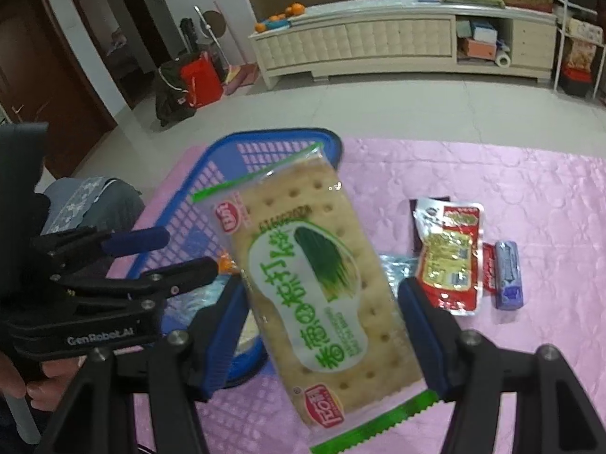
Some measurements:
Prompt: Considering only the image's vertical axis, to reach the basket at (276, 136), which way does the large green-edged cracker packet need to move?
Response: up

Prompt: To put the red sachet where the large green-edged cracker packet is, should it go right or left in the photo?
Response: left

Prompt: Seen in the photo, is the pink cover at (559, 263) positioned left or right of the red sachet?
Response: right

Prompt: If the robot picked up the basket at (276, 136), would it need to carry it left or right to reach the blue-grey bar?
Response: right

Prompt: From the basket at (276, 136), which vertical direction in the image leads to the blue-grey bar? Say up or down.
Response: down

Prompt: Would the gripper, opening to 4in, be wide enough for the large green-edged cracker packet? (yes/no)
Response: yes

